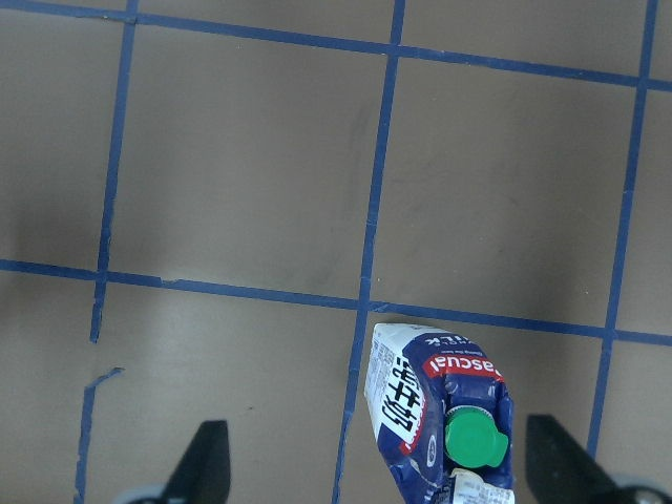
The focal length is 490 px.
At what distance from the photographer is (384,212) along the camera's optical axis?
1.489ft

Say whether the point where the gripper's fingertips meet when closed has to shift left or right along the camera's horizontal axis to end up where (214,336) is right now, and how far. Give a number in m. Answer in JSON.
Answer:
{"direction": "left", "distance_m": 0.131}

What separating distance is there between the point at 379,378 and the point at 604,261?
9.78 inches

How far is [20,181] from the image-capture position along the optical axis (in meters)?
0.445

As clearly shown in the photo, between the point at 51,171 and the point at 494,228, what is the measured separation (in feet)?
1.357

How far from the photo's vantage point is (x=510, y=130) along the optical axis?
453 mm

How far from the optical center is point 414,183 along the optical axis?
0.453 meters

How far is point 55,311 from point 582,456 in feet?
1.528

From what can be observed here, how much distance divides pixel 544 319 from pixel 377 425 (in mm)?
206

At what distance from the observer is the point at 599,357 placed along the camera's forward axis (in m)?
0.465

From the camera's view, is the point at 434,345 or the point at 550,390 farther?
the point at 550,390

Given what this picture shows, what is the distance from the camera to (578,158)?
45.5 centimetres

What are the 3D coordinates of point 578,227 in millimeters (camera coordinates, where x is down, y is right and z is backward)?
(-20, 223, -458)

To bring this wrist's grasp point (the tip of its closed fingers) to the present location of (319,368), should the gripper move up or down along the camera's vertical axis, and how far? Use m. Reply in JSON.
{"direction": "down", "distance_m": 0.053}

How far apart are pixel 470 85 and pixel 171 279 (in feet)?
1.088

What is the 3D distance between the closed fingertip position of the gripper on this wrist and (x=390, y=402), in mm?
197

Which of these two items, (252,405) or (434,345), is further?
(252,405)

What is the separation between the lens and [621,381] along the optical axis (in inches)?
18.34

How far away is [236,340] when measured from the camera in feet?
1.496

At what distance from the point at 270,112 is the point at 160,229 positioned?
0.149 meters

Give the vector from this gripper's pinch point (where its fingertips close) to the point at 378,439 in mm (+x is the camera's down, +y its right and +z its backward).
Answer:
(78, 15, -190)

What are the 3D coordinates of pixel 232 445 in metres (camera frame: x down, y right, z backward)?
(0.187, -0.104, -0.461)

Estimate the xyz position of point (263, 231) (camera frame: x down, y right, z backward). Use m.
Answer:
(-0.016, -0.074, -0.452)

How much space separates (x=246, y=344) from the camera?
0.456m
